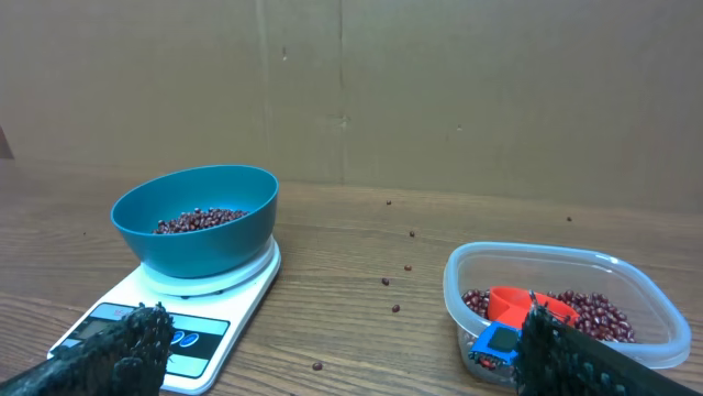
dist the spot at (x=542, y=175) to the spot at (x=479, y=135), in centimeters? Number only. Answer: 11.9
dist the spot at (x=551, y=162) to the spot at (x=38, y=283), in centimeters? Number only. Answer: 71.1
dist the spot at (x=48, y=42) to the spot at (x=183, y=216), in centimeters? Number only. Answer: 56.3
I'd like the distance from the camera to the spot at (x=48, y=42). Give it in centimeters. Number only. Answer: 68.9
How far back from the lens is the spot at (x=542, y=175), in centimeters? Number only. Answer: 56.6
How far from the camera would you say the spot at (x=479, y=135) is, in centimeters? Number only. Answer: 56.5
